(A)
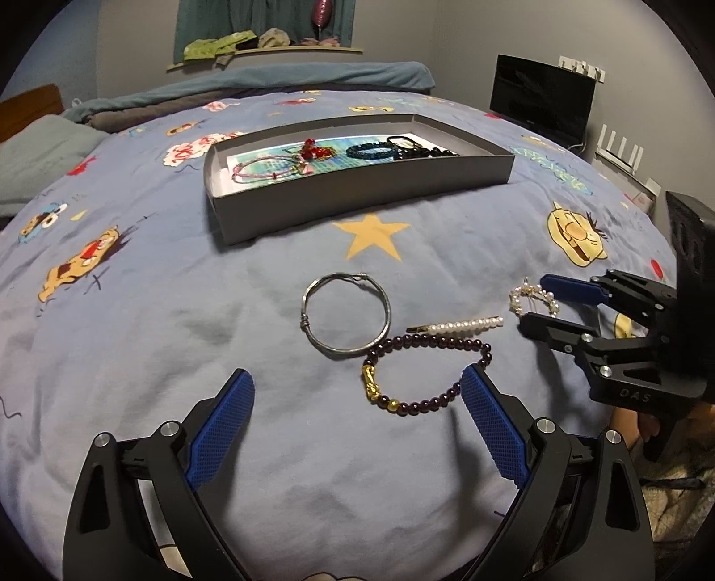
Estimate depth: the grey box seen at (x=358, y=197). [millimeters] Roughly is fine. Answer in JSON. {"answer_mm": 189}
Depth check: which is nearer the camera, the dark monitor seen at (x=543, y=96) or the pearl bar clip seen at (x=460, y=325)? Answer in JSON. {"answer": "pearl bar clip"}
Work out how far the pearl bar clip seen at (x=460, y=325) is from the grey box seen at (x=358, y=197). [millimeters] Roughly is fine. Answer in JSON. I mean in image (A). {"answer_mm": 113}
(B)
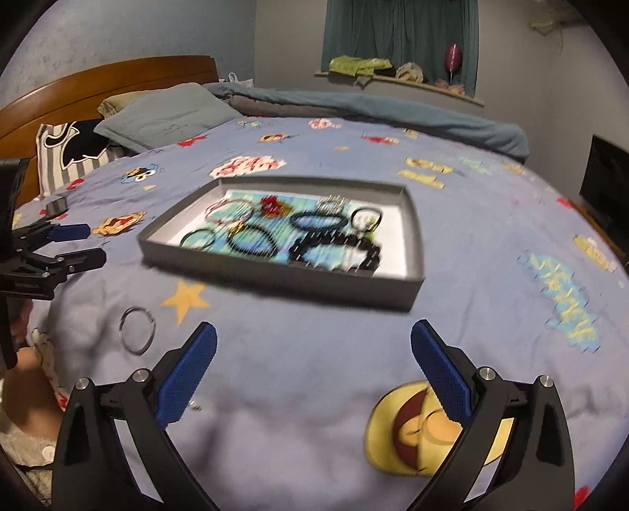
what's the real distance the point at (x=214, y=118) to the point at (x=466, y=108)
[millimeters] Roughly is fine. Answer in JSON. {"answer_mm": 2099}
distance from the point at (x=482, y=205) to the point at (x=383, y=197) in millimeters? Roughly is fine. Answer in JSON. {"answer_mm": 213}
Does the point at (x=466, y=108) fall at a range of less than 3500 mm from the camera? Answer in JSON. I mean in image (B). {"answer": true}
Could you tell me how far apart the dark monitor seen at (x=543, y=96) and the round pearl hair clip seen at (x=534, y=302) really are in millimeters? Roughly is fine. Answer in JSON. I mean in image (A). {"answer_mm": 1681}
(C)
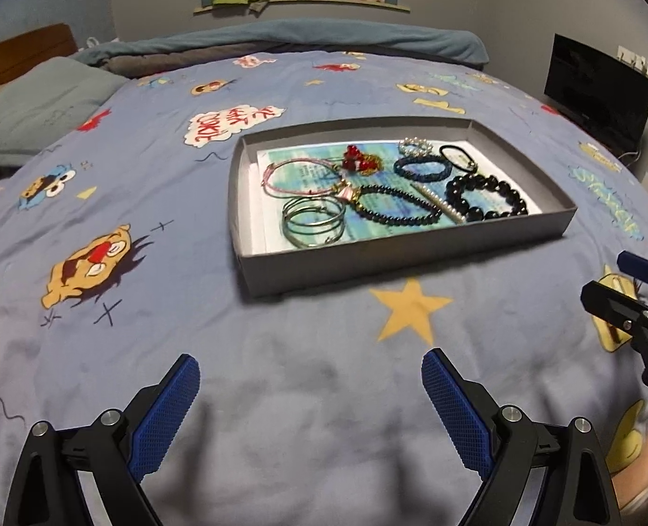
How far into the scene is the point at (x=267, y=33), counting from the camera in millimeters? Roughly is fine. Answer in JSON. {"answer_mm": 848}
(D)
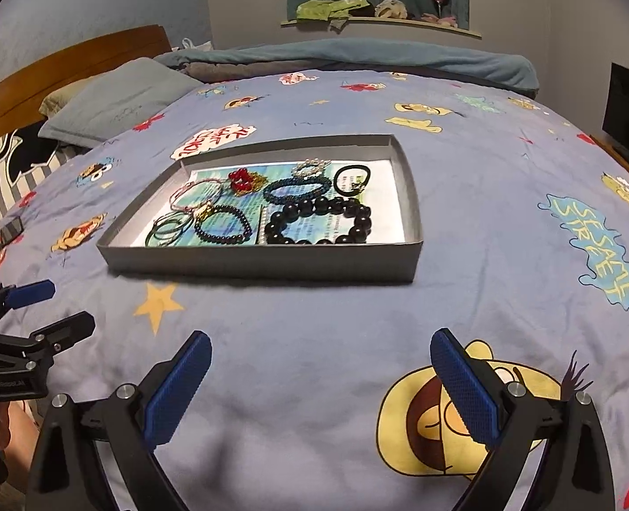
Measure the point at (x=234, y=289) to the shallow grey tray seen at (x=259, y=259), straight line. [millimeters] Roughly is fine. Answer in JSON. {"answer_mm": 34}
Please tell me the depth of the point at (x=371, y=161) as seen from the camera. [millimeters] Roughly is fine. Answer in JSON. {"answer_mm": 304}
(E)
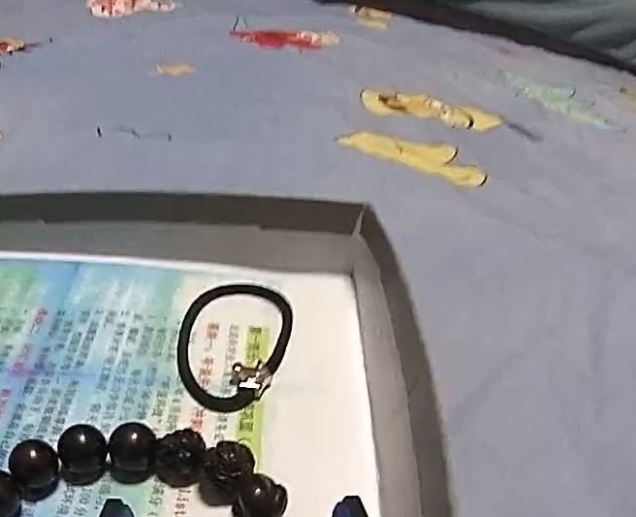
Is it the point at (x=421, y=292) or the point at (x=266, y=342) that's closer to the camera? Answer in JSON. {"answer": "point at (x=266, y=342)"}
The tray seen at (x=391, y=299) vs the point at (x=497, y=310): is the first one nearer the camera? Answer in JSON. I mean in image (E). {"answer": true}
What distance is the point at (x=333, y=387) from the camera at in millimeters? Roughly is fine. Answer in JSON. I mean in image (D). {"answer_mm": 142}
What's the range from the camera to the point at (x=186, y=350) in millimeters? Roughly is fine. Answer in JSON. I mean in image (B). {"answer_mm": 79}
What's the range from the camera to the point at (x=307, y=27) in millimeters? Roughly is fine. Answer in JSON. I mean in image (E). {"answer_mm": 791}
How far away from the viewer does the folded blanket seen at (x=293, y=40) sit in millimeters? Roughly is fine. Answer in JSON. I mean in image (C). {"answer_mm": 883}
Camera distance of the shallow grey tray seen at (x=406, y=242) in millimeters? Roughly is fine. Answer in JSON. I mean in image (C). {"answer_mm": 167}
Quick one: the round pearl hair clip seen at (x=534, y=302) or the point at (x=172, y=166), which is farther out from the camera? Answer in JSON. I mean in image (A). {"answer": "point at (x=172, y=166)"}
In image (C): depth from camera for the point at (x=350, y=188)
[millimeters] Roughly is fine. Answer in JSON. {"answer_mm": 245}
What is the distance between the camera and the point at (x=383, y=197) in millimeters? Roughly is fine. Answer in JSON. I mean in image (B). {"answer_mm": 316}
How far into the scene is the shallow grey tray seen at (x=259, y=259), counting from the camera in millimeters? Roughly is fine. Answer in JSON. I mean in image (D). {"answer_mm": 179}
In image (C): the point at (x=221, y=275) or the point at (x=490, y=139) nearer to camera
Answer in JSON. {"answer": "point at (x=221, y=275)"}
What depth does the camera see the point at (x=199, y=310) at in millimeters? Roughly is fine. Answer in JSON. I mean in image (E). {"answer_mm": 218}
